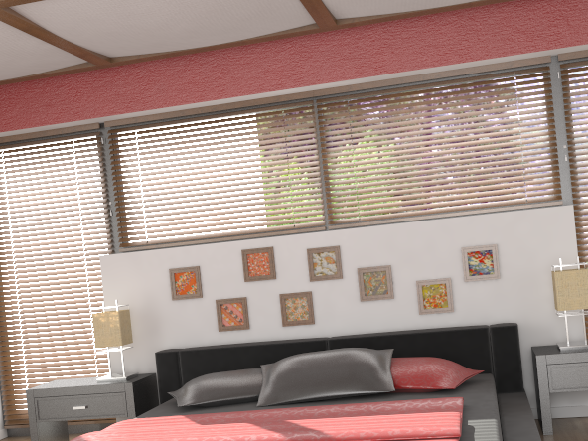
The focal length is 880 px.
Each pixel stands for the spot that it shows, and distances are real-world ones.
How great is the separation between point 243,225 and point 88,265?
3.68 ft

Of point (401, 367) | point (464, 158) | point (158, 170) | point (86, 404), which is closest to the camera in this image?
point (401, 367)

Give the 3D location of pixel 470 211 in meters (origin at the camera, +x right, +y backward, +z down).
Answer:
(1.07, -5.43, -0.05)

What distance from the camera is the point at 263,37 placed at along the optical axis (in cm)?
524

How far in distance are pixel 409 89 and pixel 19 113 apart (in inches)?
101

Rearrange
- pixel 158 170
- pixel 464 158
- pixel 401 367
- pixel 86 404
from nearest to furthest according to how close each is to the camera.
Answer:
pixel 401 367, pixel 86 404, pixel 464 158, pixel 158 170

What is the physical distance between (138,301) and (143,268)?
213mm

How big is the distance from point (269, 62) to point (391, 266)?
58.2 inches

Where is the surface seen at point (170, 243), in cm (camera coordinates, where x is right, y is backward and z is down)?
(-82, -581, 15)

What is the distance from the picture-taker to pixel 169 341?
5.52m

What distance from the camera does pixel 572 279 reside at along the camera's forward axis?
4764 mm

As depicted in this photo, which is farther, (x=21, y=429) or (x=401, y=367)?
(x=21, y=429)

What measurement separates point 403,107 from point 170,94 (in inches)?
58.1

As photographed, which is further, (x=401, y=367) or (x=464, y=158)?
(x=464, y=158)

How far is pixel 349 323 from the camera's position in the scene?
5.30 meters

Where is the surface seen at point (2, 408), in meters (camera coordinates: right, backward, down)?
(-2.07, -6.08, 1.33)

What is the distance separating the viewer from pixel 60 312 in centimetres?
599

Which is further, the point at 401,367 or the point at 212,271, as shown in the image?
the point at 212,271

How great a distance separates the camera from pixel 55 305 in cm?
597

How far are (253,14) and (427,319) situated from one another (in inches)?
79.0

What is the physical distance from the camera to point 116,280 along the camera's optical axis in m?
5.60

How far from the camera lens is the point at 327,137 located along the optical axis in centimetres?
565

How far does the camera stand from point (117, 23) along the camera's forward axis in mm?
4508
